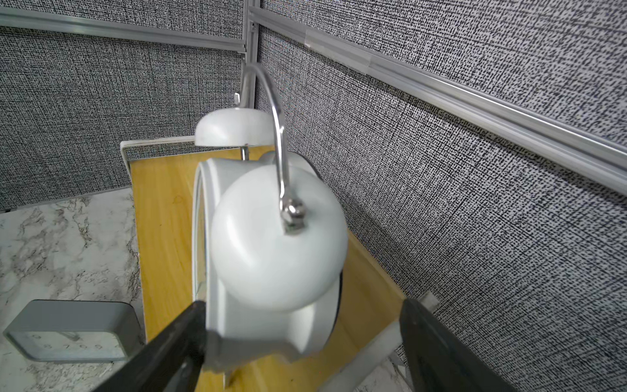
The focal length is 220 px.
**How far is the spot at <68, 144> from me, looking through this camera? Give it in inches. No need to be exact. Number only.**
24

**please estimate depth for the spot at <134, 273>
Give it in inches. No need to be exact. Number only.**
20

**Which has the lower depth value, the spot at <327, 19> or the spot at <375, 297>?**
spot at <375, 297>

